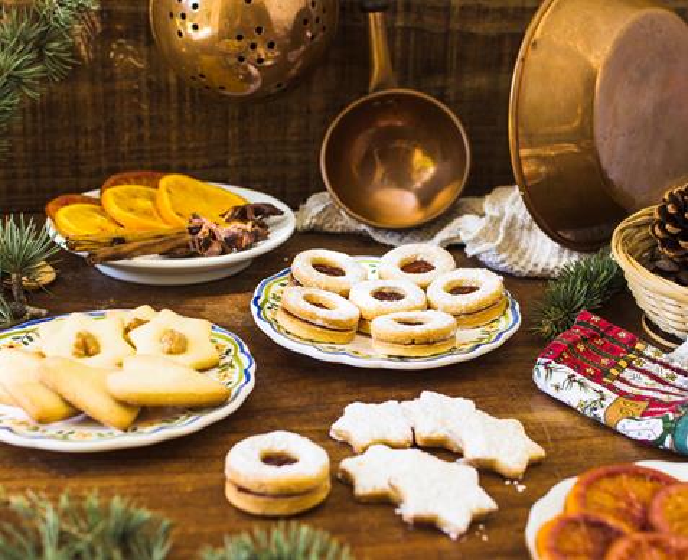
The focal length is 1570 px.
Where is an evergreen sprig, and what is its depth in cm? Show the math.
Location: (577, 293)
Edge pixels: (532, 329), (615, 261)
Size in pixels = sqrt((615 - 532)^2 + (329 - 261)^2) = 107 px
Real size: about 8.4 cm
Depth = focal length * real size / size in pixels = 1570 * 8.4 / 107 = 123.3 cm
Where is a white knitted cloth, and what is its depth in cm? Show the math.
Location: (466, 227)
Edge pixels: (299, 212), (581, 256)
Size in pixels = sqrt((581 - 299)^2 + (256 - 212)^2) = 285 px
Real size: about 24.9 cm
Depth = focal length * real size / size in pixels = 1570 * 24.9 / 285 = 137.2 cm
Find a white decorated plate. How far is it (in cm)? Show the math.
Location: (364, 344)
Edge pixels: (254, 318), (502, 344)
Size in pixels = sqrt((502 - 254)^2 + (344 - 318)^2) = 249 px
Real size: about 18.3 cm
Depth = focal length * real size / size in pixels = 1570 * 18.3 / 249 = 115.4 cm
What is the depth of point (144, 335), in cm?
109.0
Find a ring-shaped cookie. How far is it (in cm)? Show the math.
Location: (277, 464)
Edge pixels: (225, 464), (329, 465)
Size in pixels = sqrt((329 - 225)^2 + (465 - 464)^2) = 104 px
Real size: about 6.4 cm
Depth = focal length * real size / size in pixels = 1570 * 6.4 / 104 = 96.6 cm
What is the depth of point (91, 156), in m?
1.45
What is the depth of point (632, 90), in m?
1.29
